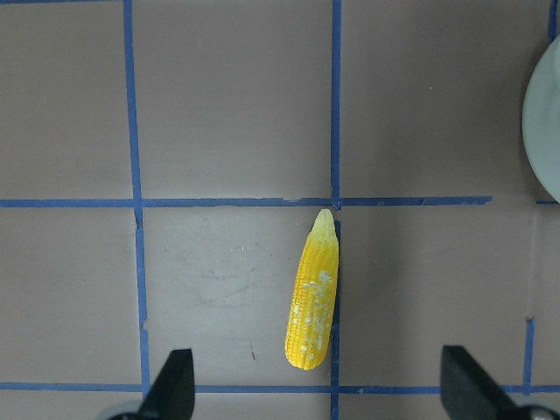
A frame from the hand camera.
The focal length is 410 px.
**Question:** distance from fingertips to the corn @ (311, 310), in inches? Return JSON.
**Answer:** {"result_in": 11.8}

